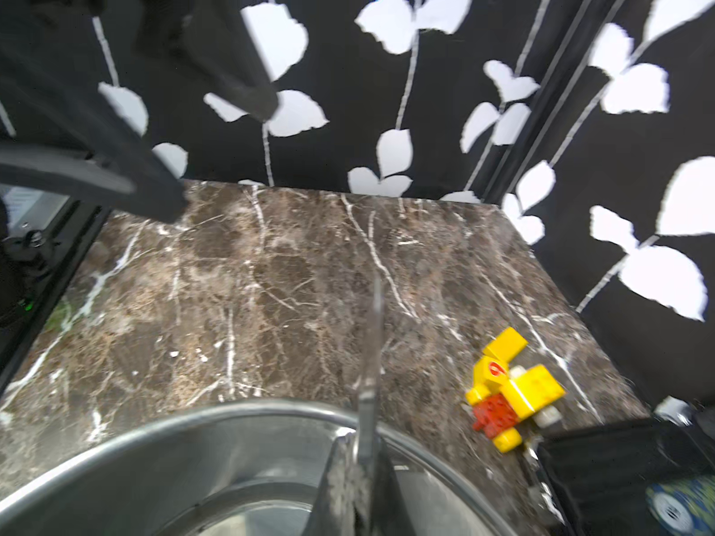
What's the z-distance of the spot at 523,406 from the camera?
I'd estimate 291 mm.
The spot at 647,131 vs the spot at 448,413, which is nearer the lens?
The spot at 448,413 is closer to the camera.
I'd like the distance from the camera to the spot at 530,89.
Looks like 570 mm.
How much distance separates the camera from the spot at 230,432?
Close to 146 mm.
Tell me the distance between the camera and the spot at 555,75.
Roughly 545 mm from the viewpoint.
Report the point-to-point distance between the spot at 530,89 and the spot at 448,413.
Estimated: 565 mm.
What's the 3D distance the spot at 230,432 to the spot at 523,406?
It's about 272 mm.
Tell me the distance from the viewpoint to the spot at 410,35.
482 mm or so.
